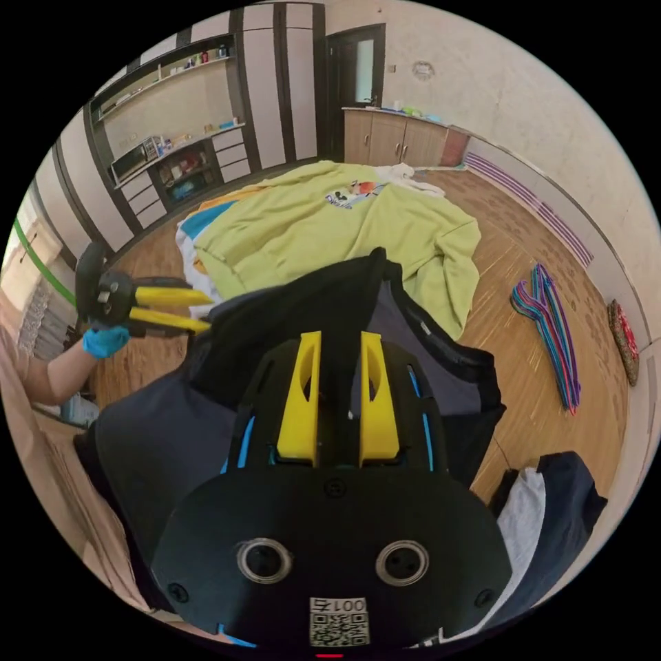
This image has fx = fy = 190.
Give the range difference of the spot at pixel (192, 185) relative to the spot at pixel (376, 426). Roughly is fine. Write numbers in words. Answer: one thousand six hundred sixty-four millimetres
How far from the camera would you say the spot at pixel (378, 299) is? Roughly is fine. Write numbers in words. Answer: three hundred forty-five millimetres
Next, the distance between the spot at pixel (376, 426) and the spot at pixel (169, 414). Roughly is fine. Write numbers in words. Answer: three hundred sixty-five millimetres
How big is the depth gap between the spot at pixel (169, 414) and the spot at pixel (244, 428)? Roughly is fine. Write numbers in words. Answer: one hundred eighty-four millimetres
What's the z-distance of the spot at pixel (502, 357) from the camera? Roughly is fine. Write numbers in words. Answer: three hundred twenty-three millimetres
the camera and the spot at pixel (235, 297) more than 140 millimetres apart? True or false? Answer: true
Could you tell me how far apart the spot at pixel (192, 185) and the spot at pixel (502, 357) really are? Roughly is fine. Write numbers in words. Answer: three thousand four hundred four millimetres
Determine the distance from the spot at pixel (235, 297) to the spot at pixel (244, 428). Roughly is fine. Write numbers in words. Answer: three hundred fifty-two millimetres
